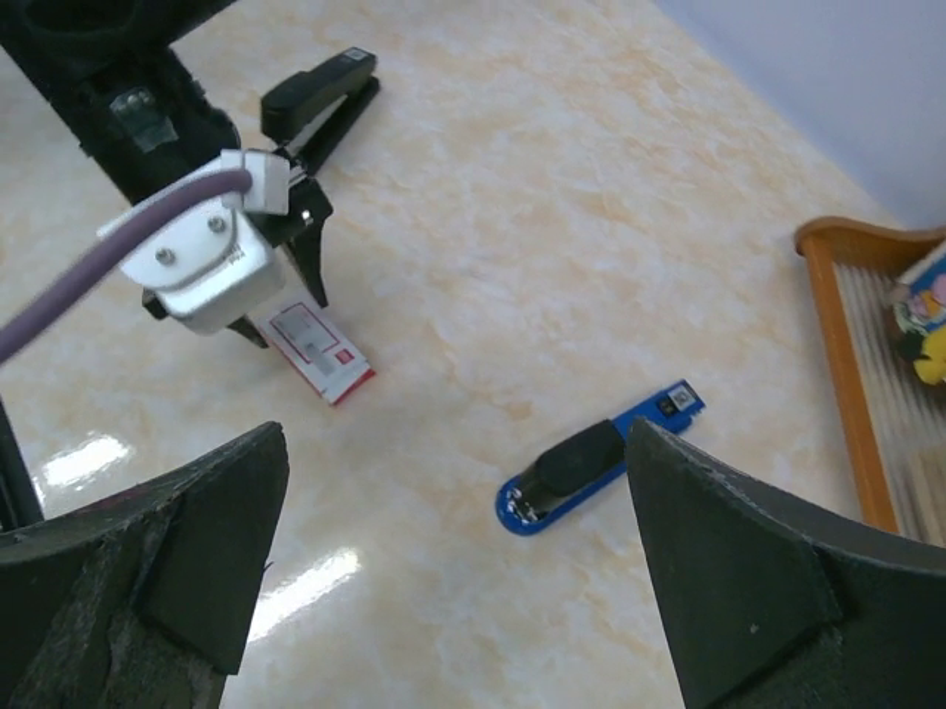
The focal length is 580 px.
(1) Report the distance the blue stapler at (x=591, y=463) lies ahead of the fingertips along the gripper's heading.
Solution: approx. 80 millimetres
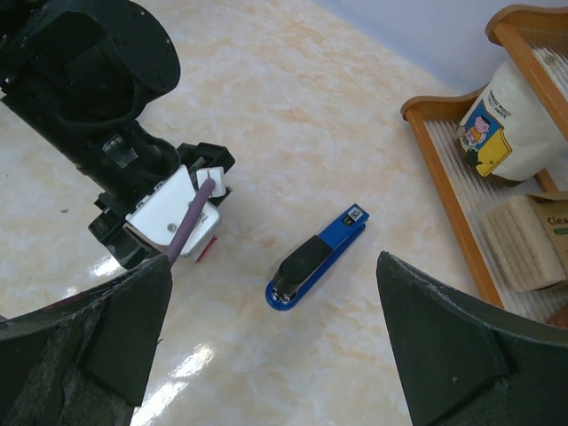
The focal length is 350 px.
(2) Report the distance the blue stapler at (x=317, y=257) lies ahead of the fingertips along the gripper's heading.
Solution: approx. 109 millimetres
